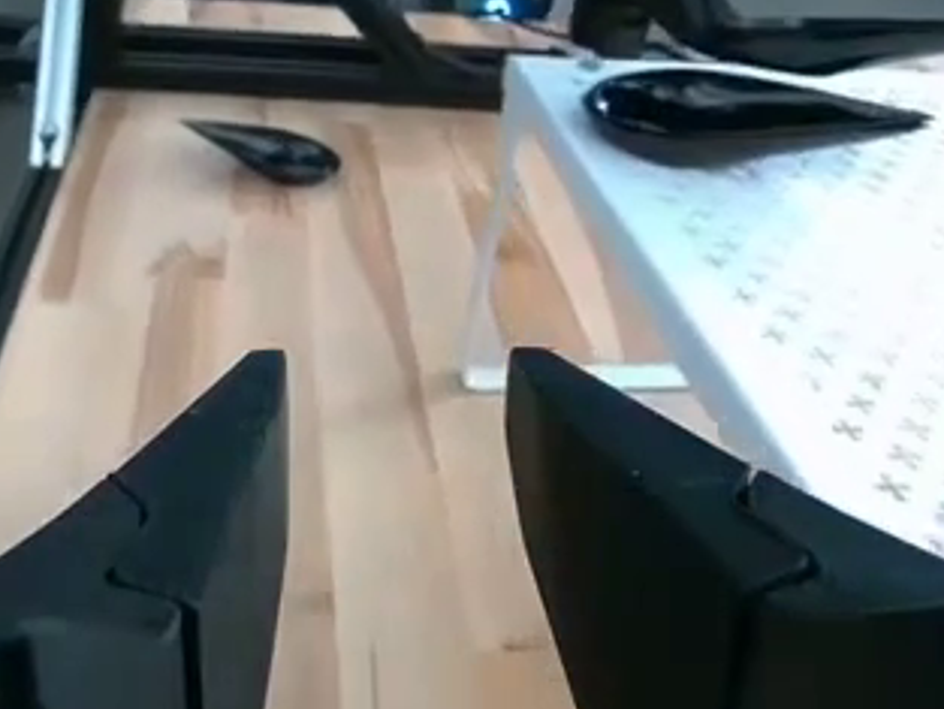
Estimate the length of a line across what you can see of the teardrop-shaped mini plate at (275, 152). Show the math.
Real size ≈ 7.9 cm
Edge pixels: (203, 137), (335, 170)
Size in pixels = √((335 − 203)² + (170 − 137)²) = 136 px
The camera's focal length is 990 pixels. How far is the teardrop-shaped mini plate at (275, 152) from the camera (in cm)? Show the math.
Distance = focal length × real size / size in pixels = 990 × 7.9 / 136 = 57.5 cm
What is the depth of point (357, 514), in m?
0.369
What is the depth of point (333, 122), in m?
0.646
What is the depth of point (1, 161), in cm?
215.0
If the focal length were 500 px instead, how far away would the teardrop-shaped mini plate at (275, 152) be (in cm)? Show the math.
Distance = focal length × real size / size in pixels = 500 × 7.9 / 136 = 29.0 cm
